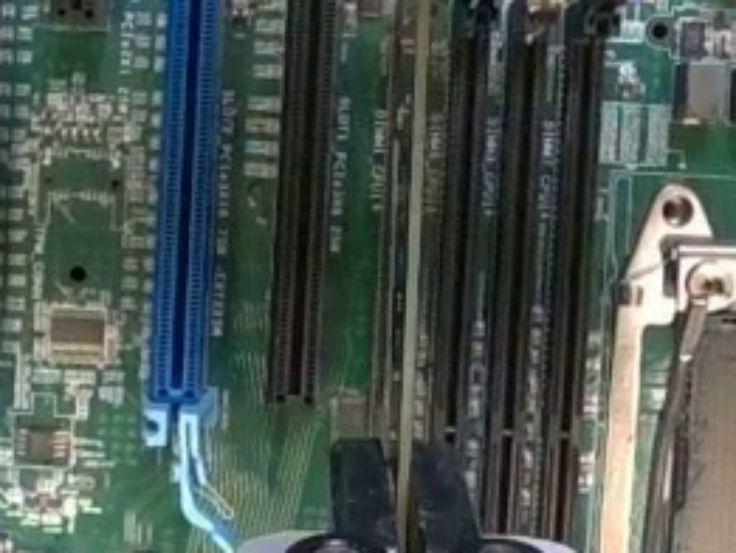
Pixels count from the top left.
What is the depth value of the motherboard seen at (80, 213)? About 195 mm
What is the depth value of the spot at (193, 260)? About 188 mm
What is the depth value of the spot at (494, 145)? About 198 mm
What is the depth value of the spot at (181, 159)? About 189 mm
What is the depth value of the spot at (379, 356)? About 201 mm
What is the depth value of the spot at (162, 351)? About 192 mm
